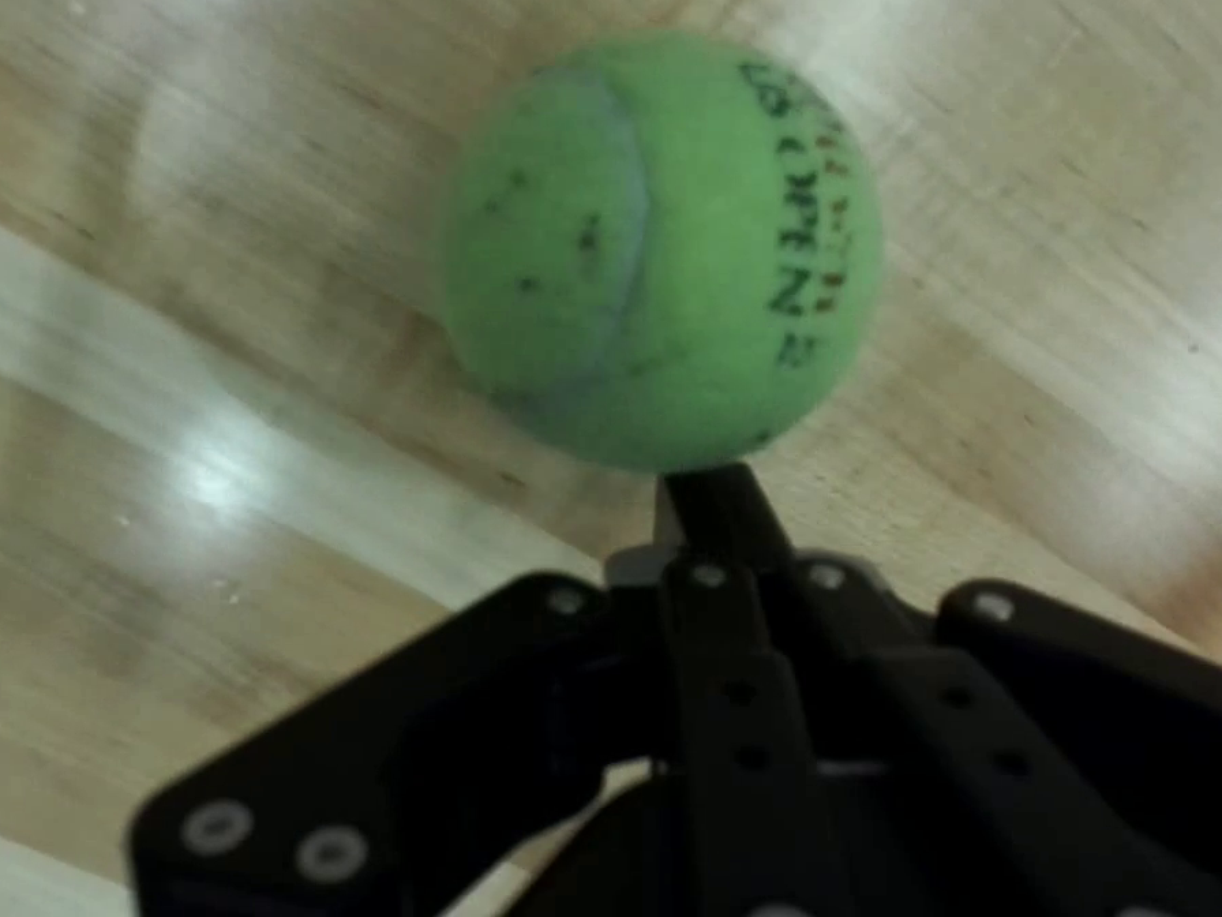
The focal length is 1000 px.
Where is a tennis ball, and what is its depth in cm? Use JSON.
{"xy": [664, 254], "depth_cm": 12.3}
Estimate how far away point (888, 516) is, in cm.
21.0
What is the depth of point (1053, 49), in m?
0.176
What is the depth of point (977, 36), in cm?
17.5
